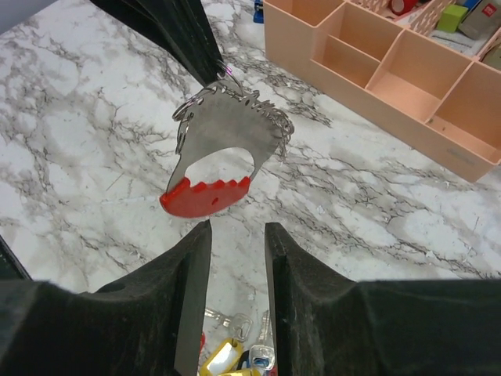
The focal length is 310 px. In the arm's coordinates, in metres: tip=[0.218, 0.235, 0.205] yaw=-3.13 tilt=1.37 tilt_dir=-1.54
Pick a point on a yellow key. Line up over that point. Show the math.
Yellow key: pixel (223, 359)
Where the gripper would land: (257, 292)
Gap right in the image ≈ -0.033 m
Gap up in the image ≈ -0.062 m
Image right, in the arm's axes = (cos(yaw), sin(yaw)) = (cos(-3.13), sin(-3.13)) = (-1.000, -0.012)
Image up, in the arm's axes = (-sin(yaw), cos(yaw)) = (0.012, -1.000)
Move = gap right · image right + gap up · image up = -0.033 · (-1.000, -0.012) + (-0.062) · (0.012, -1.000) = (0.032, 0.062) m
New position = tip + move = (0.218, 0.235) + (0.032, 0.062) = (0.250, 0.297) m
Length of the move = √(0.032² + 0.062²) = 0.070 m
Lined up to begin with (within 0.02 m)? 0.070 ≥ 0.02, so no
